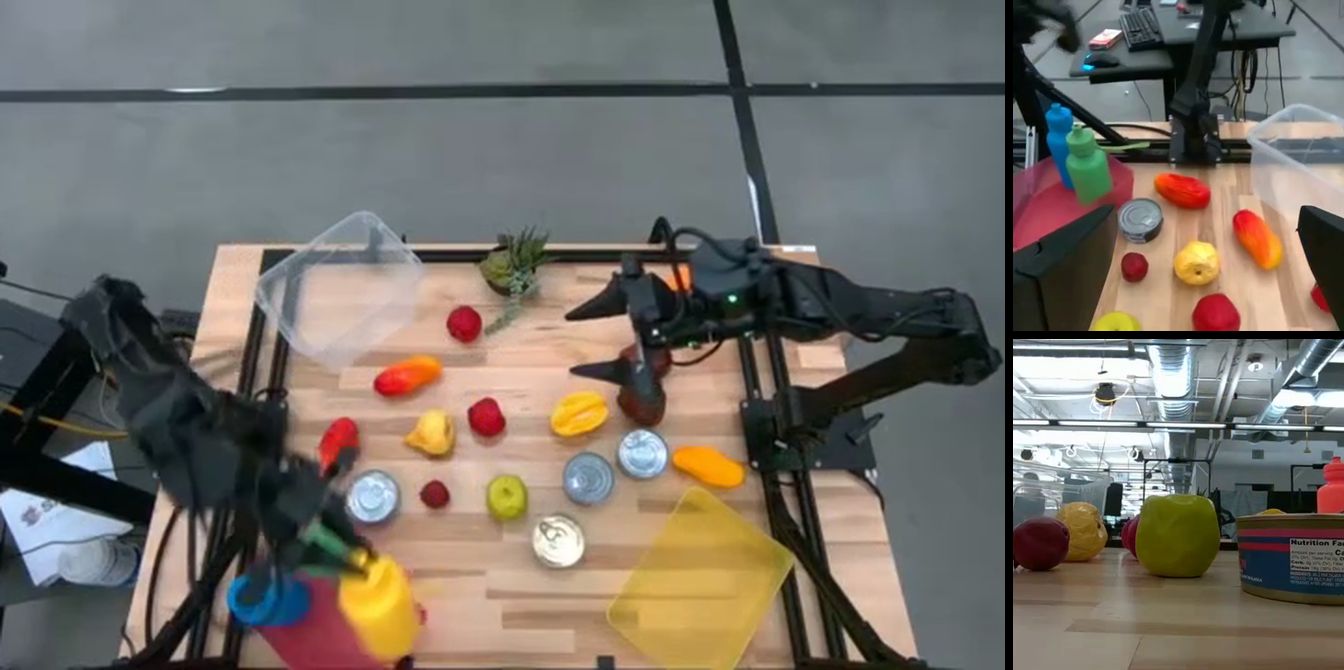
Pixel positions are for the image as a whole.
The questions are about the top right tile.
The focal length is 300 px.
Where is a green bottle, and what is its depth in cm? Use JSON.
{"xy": [1089, 166], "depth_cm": 52.4}
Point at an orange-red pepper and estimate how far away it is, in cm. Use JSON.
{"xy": [1257, 237], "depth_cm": 51.0}
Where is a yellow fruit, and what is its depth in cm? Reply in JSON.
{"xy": [1197, 263], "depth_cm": 46.0}
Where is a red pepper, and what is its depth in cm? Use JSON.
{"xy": [1182, 190], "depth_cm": 60.0}
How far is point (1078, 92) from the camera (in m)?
2.742
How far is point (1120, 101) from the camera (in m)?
2.582
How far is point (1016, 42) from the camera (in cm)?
32.2
